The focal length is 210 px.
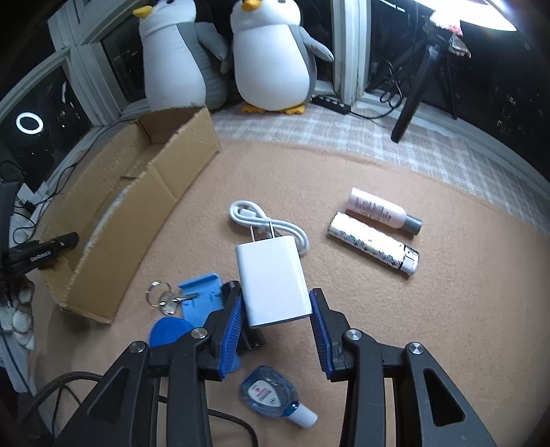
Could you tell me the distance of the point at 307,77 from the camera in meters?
0.24

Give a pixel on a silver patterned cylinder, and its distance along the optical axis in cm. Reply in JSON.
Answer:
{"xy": [371, 242], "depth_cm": 15.7}

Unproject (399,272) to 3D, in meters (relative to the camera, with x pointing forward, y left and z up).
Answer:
(0.152, -0.102, -0.028)

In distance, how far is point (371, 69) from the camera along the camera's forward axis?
25.0 cm

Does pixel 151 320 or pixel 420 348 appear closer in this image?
pixel 420 348

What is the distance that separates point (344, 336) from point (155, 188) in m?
0.19

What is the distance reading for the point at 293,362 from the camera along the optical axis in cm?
13.1

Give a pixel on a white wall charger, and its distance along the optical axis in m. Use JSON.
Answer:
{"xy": [271, 278], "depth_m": 0.109}

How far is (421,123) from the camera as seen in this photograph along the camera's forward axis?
262 mm

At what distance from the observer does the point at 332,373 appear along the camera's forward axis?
6.2cm

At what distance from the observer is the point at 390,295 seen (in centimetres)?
14.4

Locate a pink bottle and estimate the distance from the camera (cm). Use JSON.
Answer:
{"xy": [378, 210], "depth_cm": 16.5}

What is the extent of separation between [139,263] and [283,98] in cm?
28.5

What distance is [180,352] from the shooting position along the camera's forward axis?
63mm

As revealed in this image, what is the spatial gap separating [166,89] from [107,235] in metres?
0.28

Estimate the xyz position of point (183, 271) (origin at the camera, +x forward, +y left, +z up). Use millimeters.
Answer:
(175, 82, -29)

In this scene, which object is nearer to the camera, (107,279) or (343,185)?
(107,279)

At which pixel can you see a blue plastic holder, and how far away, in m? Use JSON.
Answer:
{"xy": [199, 298], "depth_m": 0.157}

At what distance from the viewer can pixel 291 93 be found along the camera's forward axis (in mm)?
253

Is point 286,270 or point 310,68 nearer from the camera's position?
point 286,270

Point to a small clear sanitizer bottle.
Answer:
(271,395)

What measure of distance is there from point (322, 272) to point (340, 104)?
277 mm
